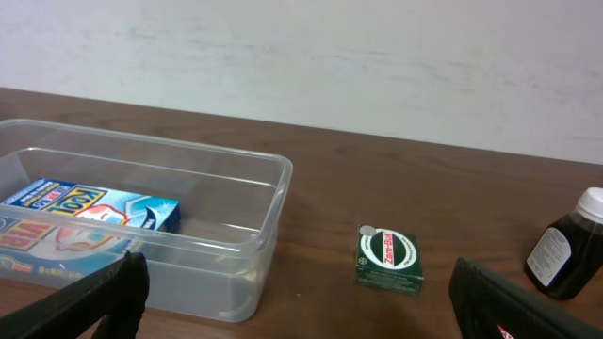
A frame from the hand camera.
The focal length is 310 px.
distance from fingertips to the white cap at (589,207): 308 mm
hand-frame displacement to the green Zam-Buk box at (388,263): 85 mm right; 132 mm down; 156 mm forward
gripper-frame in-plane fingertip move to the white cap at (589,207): 254 mm right; 71 mm down
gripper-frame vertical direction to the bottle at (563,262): Down
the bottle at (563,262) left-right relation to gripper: Right
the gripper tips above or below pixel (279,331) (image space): Above
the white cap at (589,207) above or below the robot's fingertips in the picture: Above
